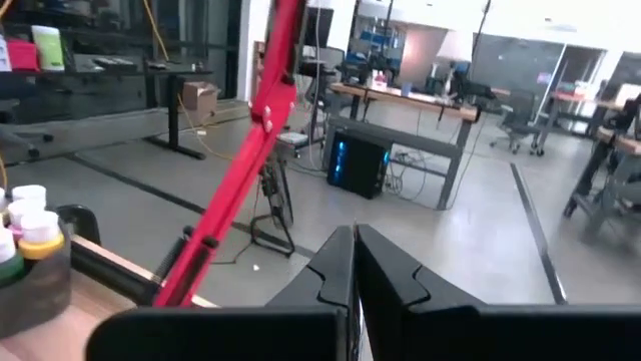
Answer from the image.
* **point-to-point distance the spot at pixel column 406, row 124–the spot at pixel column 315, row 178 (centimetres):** 103
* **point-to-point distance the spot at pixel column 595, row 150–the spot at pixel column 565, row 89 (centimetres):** 149
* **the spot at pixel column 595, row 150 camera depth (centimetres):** 286
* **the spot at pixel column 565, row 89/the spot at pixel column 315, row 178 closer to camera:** spot at pixel column 315, row 178
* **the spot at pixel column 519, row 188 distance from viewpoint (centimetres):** 360
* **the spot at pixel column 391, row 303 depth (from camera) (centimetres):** 7
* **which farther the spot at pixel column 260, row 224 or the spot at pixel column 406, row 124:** spot at pixel column 406, row 124
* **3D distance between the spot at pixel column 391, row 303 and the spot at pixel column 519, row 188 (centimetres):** 412
